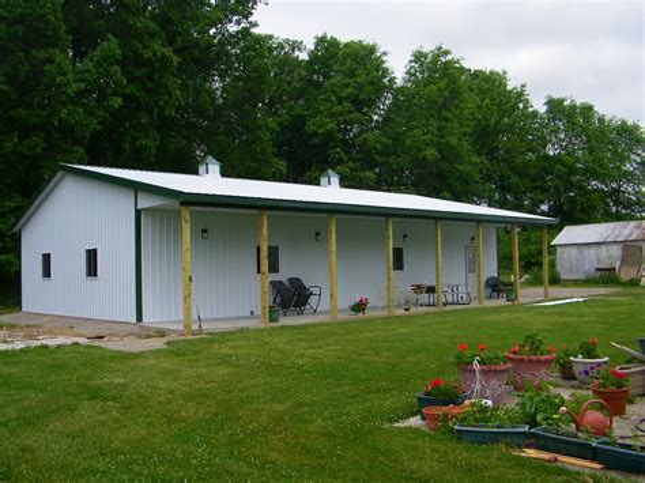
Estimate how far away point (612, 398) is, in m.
5.92
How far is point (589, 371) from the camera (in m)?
7.23
